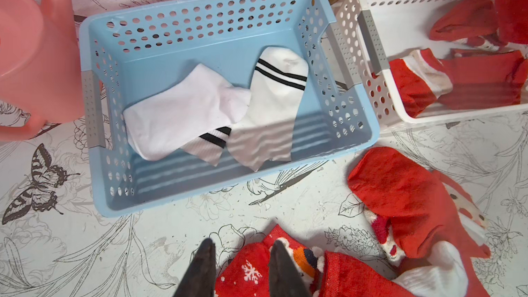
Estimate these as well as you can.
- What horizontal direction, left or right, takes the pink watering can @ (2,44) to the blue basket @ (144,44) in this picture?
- right
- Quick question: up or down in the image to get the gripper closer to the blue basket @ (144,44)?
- up
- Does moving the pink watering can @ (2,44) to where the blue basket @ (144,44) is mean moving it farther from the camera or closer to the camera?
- farther
